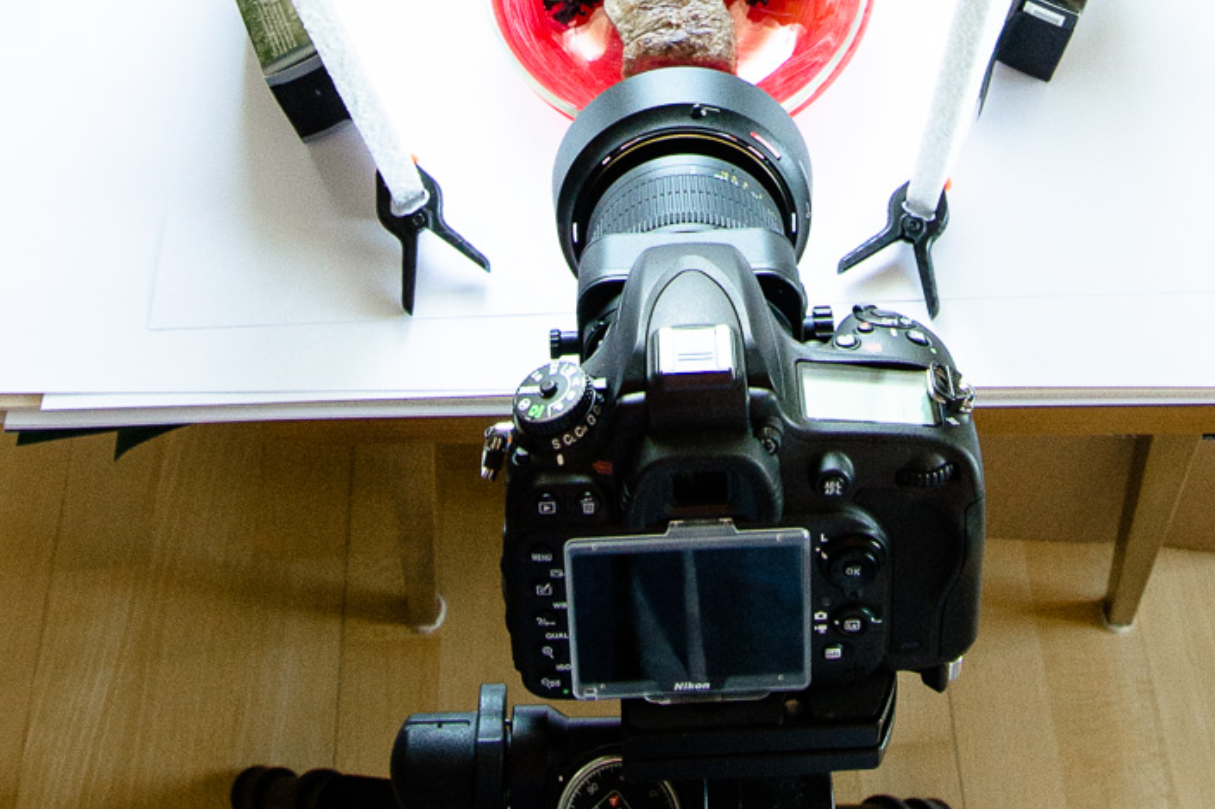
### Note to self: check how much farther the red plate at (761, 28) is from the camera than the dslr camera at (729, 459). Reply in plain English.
31.1 centimeters behind.

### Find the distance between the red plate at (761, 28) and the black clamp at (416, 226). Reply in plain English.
approx 19.2 centimeters

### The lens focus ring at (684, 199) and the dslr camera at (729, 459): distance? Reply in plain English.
Roughly 15.5 centimeters in a straight line.

